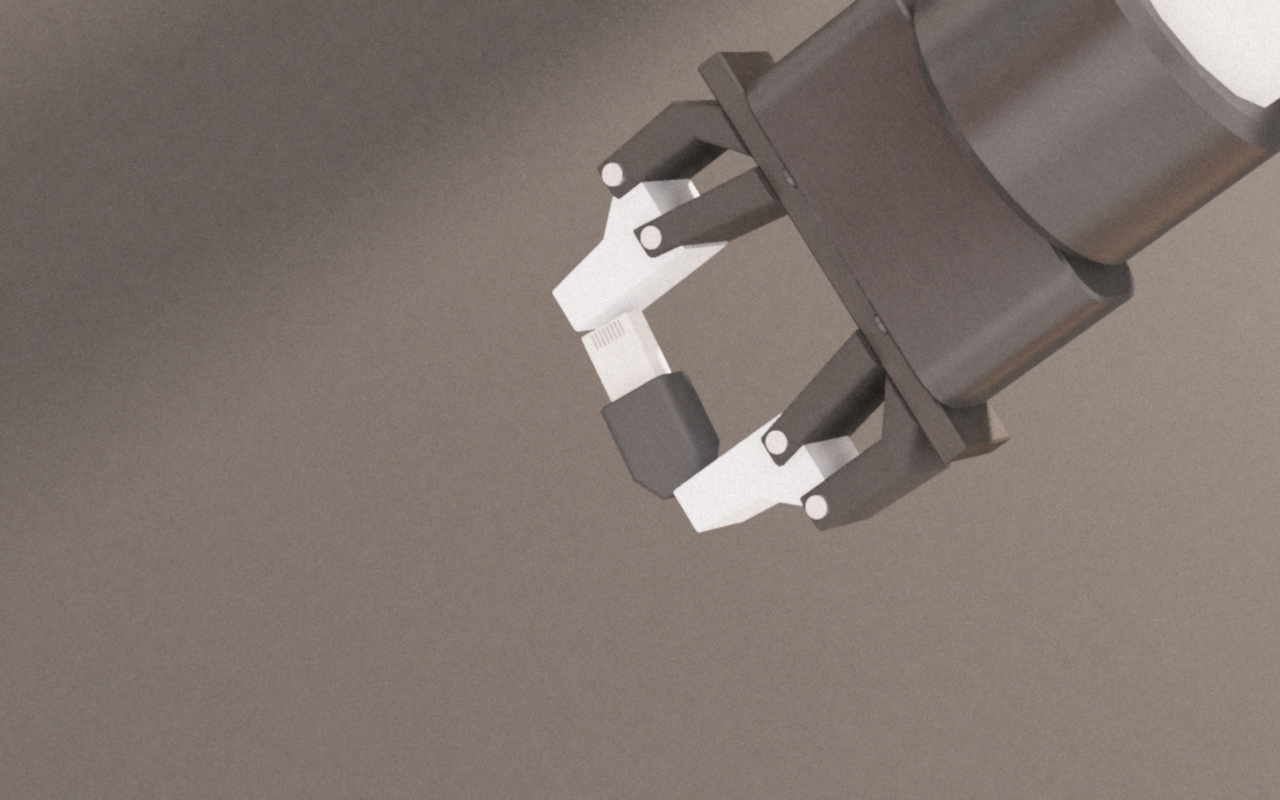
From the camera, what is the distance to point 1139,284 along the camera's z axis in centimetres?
100.4

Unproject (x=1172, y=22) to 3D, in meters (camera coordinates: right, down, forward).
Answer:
(0.096, -0.068, 0.723)

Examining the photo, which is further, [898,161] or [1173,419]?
[1173,419]

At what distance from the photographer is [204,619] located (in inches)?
38.52

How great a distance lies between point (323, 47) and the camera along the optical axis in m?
1.02

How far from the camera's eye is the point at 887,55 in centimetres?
76.0

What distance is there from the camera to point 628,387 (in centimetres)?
80.5

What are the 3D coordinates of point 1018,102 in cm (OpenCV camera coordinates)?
(6.9, -5.4, 72.9)

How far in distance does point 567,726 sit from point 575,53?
175 mm

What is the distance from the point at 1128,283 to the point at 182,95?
0.33m

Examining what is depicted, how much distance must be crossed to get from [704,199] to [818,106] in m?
0.03

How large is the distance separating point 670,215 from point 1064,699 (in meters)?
0.24

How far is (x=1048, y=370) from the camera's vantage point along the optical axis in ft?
3.27

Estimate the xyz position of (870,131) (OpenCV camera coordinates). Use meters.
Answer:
(0.044, -0.051, 0.763)

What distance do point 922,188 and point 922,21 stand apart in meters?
0.03

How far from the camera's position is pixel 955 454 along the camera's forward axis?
2.506 feet

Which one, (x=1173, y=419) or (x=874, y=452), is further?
(x=1173, y=419)

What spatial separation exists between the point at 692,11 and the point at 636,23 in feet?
0.05

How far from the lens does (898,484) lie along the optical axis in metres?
0.77

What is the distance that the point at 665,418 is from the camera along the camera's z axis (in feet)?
2.62
